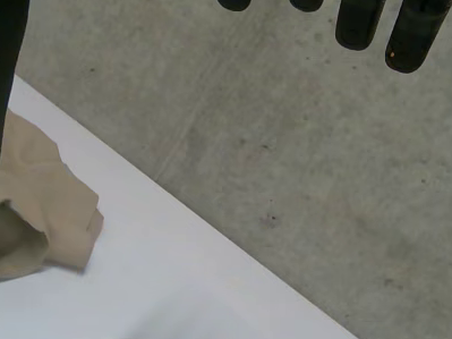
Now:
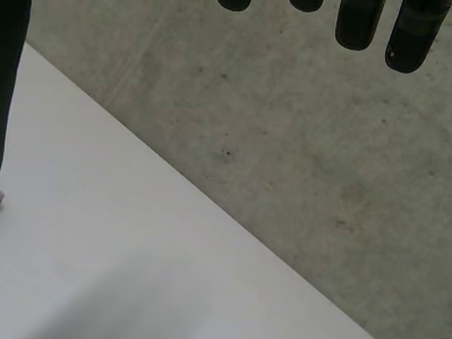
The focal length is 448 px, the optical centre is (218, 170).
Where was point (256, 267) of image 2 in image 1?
[309, 329]
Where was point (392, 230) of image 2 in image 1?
[442, 287]
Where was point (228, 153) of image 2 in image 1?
[273, 218]
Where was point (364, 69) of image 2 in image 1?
[399, 133]
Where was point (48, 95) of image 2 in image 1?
[104, 175]
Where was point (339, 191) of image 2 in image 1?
[385, 249]
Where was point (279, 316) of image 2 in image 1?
out of view
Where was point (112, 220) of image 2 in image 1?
[173, 296]
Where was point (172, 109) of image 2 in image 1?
[218, 179]
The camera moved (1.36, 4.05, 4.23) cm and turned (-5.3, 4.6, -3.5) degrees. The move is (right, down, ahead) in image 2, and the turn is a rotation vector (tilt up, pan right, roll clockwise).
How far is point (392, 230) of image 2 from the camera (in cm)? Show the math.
Same point in image 1: (442, 287)
Lens distortion: small
Without the rotation = (442, 287) rotated by (5.3, -4.6, 3.5) degrees = (389, 252)
Shift in y = 252 − 230 = 22 px
Pixels from centre = 252 − 170 = 82 px
Depth = (focal length × move down − pixels from centre × move ahead) / shift = (448 × 4.05 − 82 × 4.23) / 22 = (1814.4 − 346.86) / 22 = 1467.54 / 22 = 66.7 cm
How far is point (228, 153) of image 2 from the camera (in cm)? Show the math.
Same point in image 1: (273, 218)
Lens distortion: small
Without the rotation = (273, 218) rotated by (5.3, -4.6, 3.5) degrees = (235, 178)
Shift in y = 178 − 153 = 25 px
Pixels from centre = 178 − 170 = 8 px
Depth = (focal length × move down − pixels from centre × move ahead) / shift = (448 × 4.05 − 8 × 4.23) / 25 = (1814.4 − 33.84) / 25 = 1780.56 / 25 = 71.2 cm
